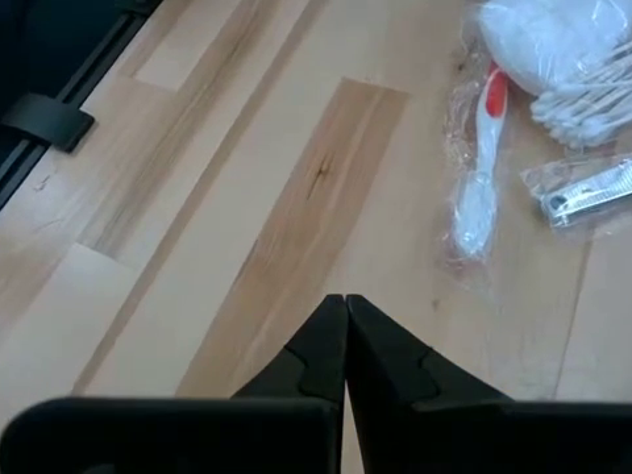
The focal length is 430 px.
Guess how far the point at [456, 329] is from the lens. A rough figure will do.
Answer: That's 168 millimeters.
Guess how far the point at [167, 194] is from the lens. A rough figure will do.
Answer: That's 213 millimeters.
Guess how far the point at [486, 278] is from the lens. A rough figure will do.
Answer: That's 175 millimeters.
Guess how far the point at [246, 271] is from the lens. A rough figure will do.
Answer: That's 190 millimeters.
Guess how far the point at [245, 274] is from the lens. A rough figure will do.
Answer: That's 190 millimeters.
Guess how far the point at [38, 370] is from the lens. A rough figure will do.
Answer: That's 183 millimeters.
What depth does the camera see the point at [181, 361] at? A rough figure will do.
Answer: Close to 177 millimeters.
